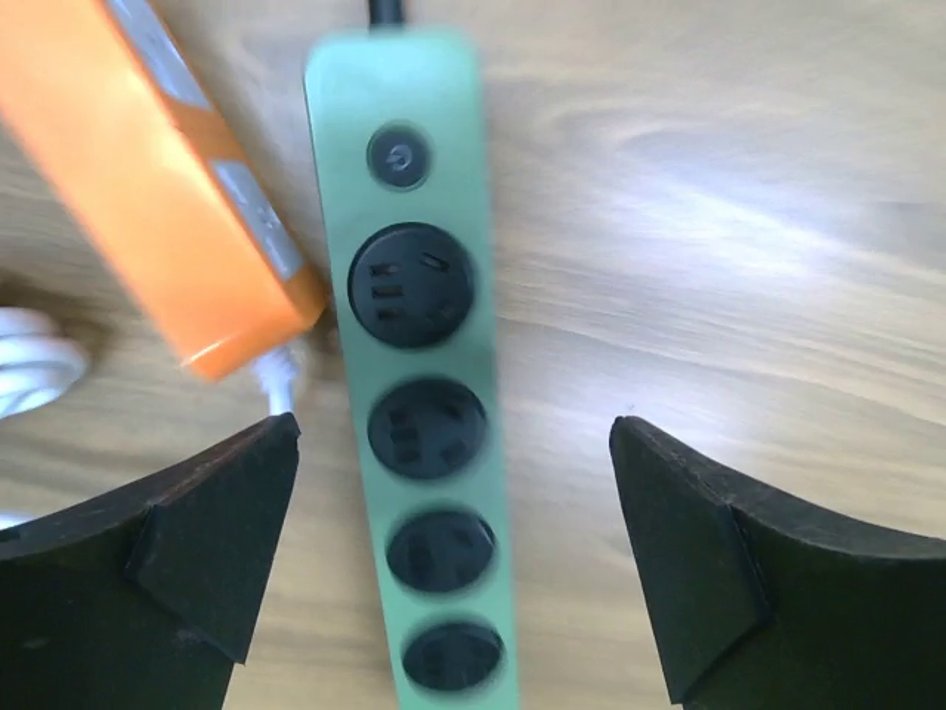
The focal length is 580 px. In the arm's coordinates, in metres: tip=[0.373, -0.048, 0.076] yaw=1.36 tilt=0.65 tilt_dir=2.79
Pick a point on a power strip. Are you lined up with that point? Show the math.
Power strip: pixel (422, 370)
Going straight down, the gripper lands at: (447, 388)
Offset right in the picture ≈ -0.008 m
Offset up in the picture ≈ 0.005 m
Picture right, in the arm's axes = (cos(yaw), sin(yaw)) = (cos(1.36), sin(1.36)) = (0.209, 0.978)
Picture up, in the arm's axes = (-sin(yaw), cos(yaw)) = (-0.978, 0.209)
Move = offset right × picture right + offset up × picture up = -0.008 × (0.209, 0.978) + 0.005 × (-0.978, 0.209) = (-0.007, -0.007) m
New position = tip + move = (0.373, -0.048) + (-0.007, -0.007) = (0.366, -0.055) m
Distance to move = √((-0.007)² + (-0.007)²) = 0.010 m
Lined up (within 0.02 m)? 0.010 < 0.02, so yes
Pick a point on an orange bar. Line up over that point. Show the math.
Orange bar: pixel (163, 193)
Going straight down, the gripper lands at: (447, 388)
Offset right in the picture ≈ -0.072 m
Offset up in the picture ≈ 0.059 m
Picture right, in the arm's axes = (cos(yaw), sin(yaw)) = (cos(1.36), sin(1.36)) = (0.209, 0.978)
Picture up, in the arm's axes = (-sin(yaw), cos(yaw)) = (-0.978, 0.209)
Move = offset right × picture right + offset up × picture up = -0.072 × (0.209, 0.978) + 0.059 × (-0.978, 0.209) = (-0.073, -0.058) m
New position = tip + move = (0.373, -0.048) + (-0.073, -0.058) = (0.300, -0.106) m
Distance to move = √((-0.073)² + (-0.058)²) = 0.093 m
Lined up before moving (within 0.02 m)? 0.093 ≥ 0.02, so no
